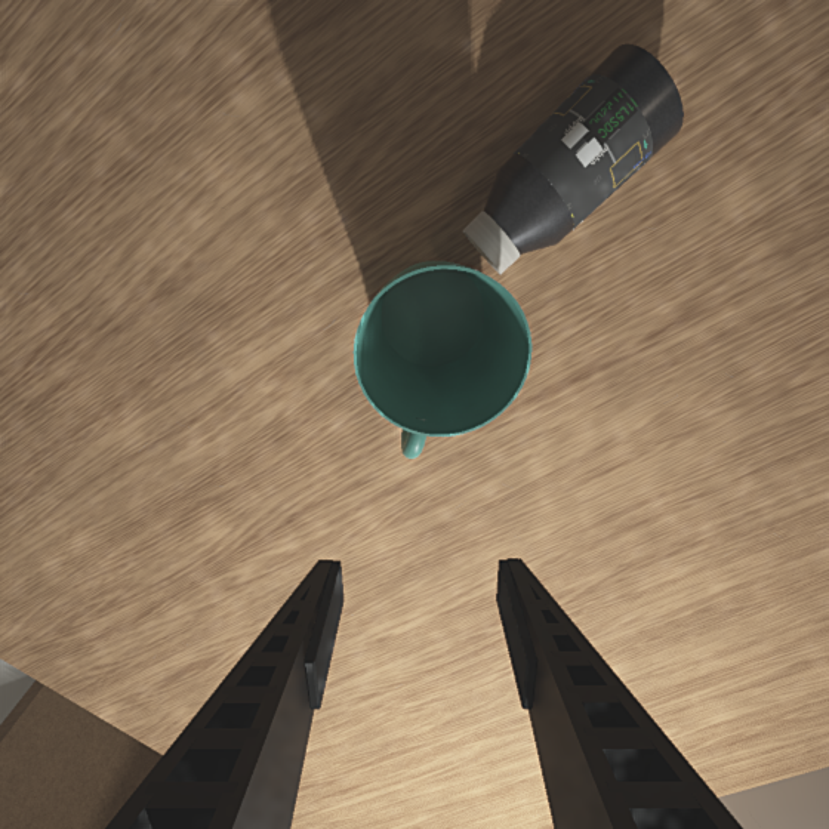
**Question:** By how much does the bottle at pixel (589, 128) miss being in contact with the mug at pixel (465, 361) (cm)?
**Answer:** 0.8

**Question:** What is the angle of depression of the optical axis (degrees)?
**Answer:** 64

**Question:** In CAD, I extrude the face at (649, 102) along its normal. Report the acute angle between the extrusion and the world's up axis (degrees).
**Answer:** 1

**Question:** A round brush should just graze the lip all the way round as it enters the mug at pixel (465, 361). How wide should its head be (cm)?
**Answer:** 7.5

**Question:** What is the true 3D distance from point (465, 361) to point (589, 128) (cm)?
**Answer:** 12.6

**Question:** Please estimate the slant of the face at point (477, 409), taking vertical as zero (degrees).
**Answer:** 4

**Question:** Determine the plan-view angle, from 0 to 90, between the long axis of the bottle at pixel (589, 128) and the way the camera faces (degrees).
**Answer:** 48

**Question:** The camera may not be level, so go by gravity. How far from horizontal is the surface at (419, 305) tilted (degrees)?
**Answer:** 0

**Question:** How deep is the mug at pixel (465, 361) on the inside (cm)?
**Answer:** 7.8

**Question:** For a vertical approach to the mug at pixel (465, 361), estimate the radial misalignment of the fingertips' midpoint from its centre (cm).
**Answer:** 4.0

